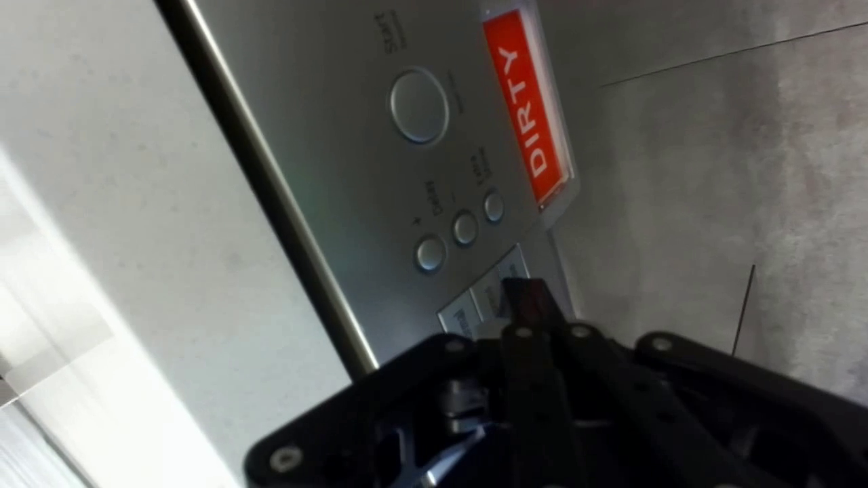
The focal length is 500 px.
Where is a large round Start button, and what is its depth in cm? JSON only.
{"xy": [417, 99], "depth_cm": 14.7}
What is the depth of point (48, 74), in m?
0.088
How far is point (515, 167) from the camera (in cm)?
18.1
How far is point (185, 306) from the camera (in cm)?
10.5
